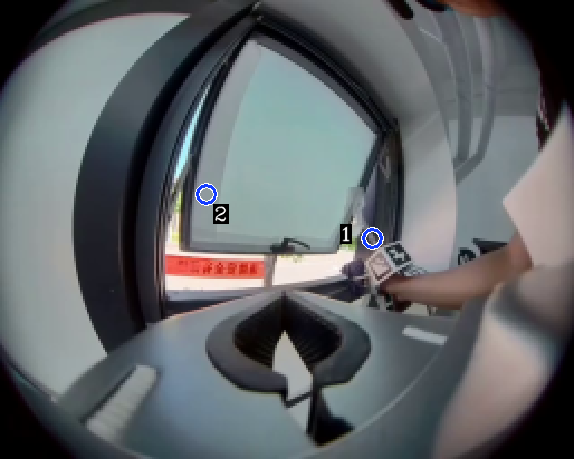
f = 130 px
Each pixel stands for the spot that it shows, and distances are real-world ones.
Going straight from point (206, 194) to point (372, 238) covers 0.778 m.
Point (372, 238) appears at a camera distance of 0.648 m.
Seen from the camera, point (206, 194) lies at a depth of 0.394 m.
